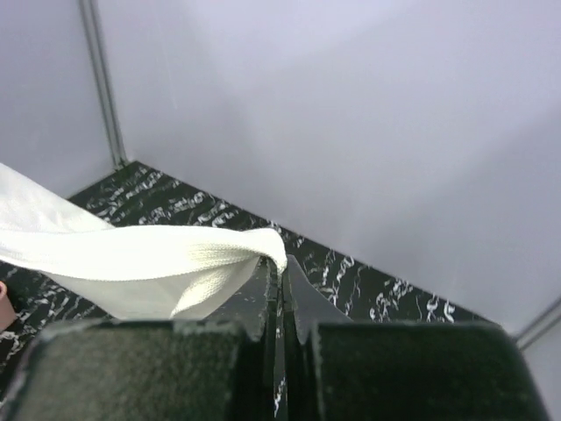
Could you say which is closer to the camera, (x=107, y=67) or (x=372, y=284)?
(x=372, y=284)

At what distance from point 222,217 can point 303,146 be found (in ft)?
1.024

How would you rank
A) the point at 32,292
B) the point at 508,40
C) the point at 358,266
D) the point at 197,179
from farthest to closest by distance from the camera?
the point at 197,179 → the point at 358,266 → the point at 32,292 → the point at 508,40

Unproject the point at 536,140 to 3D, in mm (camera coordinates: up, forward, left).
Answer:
(120, 556, -413)

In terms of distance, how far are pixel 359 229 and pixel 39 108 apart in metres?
0.816

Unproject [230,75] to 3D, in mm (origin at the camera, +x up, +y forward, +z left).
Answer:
(302, 746, 116)

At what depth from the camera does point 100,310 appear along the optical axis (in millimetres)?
679

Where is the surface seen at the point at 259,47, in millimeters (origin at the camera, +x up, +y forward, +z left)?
(332, 681, 50)

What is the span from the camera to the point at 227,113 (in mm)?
809

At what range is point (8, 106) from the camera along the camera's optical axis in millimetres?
745

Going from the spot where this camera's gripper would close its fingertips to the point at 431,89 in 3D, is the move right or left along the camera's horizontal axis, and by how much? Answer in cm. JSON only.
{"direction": "right", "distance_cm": 25.4}

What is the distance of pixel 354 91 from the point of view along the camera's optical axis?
25.42 inches

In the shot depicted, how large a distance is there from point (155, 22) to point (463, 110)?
26.19 inches

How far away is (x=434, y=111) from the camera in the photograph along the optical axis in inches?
23.70

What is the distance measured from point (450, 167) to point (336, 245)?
1.131 feet

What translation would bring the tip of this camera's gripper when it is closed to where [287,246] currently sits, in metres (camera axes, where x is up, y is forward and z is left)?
(-0.062, 0.734, -0.010)

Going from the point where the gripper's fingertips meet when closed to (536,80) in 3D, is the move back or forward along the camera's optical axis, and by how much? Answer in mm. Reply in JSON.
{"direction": "forward", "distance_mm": 363}

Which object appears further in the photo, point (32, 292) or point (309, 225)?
point (309, 225)

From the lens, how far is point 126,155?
1.076 metres

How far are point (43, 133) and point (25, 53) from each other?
0.612ft

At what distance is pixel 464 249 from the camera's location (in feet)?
2.383

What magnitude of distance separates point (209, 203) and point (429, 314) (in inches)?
24.75

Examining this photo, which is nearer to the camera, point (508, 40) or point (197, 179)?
point (508, 40)

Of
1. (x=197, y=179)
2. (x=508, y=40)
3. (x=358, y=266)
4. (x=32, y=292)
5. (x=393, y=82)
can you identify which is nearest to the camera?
(x=508, y=40)

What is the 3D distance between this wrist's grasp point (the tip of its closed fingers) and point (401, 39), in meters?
0.552

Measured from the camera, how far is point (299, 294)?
0.096 meters

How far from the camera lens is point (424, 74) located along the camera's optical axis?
0.576 m
